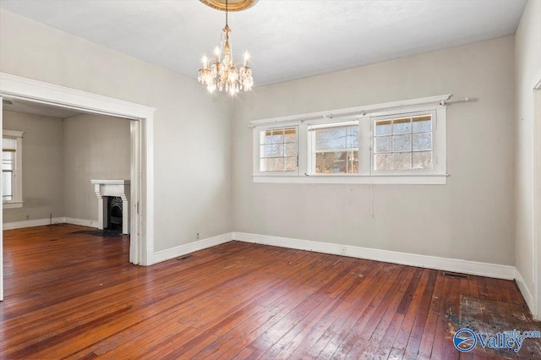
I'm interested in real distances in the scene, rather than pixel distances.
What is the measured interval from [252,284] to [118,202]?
4992 mm

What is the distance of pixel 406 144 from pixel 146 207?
382 centimetres

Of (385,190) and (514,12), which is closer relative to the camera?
(514,12)

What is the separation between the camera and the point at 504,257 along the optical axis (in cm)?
365

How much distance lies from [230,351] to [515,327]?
2361 millimetres

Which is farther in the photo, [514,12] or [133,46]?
[133,46]

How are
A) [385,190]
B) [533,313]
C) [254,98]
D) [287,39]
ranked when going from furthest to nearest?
[254,98], [385,190], [287,39], [533,313]

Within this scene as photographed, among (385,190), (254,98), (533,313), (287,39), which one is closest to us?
(533,313)

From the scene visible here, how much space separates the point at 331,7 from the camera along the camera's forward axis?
296cm

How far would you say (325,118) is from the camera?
4.87m

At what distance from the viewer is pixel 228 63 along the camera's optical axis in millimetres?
2617

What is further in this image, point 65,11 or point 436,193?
point 436,193

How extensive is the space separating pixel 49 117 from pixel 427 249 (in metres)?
9.35

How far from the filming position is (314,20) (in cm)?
321

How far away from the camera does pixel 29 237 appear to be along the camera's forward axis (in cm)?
614

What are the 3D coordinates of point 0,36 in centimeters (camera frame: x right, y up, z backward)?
(-265, 140, -292)

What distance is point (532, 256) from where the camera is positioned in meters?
2.66

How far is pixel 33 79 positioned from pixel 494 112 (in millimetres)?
5308

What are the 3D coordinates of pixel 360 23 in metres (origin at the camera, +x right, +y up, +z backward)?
(0.99, 1.72, -3.28)

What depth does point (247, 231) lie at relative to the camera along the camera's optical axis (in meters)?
5.73

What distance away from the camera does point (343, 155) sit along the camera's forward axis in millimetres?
4785

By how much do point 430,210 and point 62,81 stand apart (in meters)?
4.87

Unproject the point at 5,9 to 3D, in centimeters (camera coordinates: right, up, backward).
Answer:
(-261, 168, -294)
